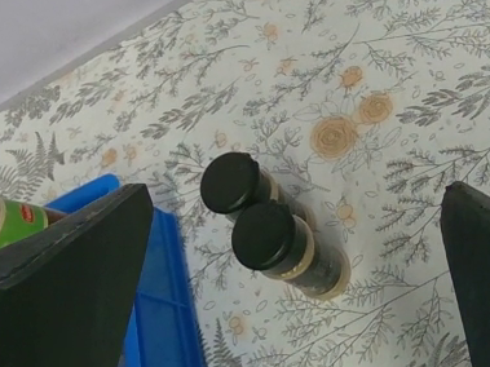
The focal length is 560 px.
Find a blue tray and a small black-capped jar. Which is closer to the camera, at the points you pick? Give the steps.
Blue tray: pixel (163, 356), depth: about 36.9 cm
Small black-capped jar: pixel (277, 243), depth: about 31.5 cm
Comparison: 31.5 < 36.9
Closer to the camera: small black-capped jar
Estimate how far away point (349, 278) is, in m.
0.397
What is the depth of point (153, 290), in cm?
39.4
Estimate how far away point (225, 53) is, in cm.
54.7
